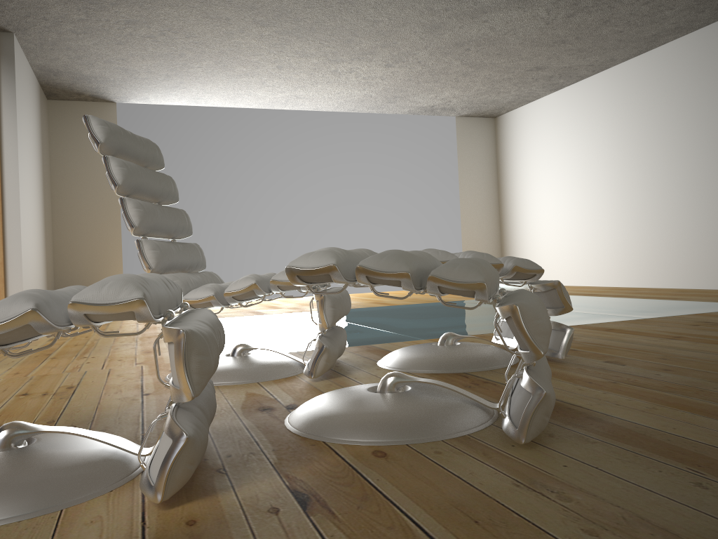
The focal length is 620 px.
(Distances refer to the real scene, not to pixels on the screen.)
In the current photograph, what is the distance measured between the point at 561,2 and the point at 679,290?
9.57 ft

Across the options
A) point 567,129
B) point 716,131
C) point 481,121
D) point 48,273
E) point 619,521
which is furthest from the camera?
point 481,121

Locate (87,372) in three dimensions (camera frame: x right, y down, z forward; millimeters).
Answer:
(-1123, 503, 2575)

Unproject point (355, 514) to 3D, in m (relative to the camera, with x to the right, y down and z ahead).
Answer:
(0.00, 0.42, 0.98)

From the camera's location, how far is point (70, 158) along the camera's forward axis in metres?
7.21

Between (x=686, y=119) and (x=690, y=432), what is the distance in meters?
5.56

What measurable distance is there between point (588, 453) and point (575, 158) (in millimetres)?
6852

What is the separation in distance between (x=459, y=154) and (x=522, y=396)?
25.9 ft

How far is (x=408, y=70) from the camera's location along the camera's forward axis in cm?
669

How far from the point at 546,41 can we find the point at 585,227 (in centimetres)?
241

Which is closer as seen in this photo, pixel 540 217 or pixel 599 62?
pixel 599 62

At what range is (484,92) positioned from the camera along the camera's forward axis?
7.71 meters

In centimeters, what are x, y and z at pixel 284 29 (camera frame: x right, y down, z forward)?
(-65, -191, 538)

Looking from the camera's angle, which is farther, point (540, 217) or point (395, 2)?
point (540, 217)

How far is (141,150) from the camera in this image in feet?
8.14

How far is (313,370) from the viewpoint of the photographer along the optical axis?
2101 millimetres

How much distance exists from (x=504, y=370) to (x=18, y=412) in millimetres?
1555

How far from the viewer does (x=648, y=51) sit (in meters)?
6.43

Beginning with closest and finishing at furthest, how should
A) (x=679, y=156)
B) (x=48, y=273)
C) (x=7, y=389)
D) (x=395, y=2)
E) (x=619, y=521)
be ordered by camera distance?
1. (x=619, y=521)
2. (x=7, y=389)
3. (x=395, y=2)
4. (x=679, y=156)
5. (x=48, y=273)

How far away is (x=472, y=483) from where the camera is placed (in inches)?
43.1

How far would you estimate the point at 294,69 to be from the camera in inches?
254

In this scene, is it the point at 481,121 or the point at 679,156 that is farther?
the point at 481,121

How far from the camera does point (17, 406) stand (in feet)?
6.38
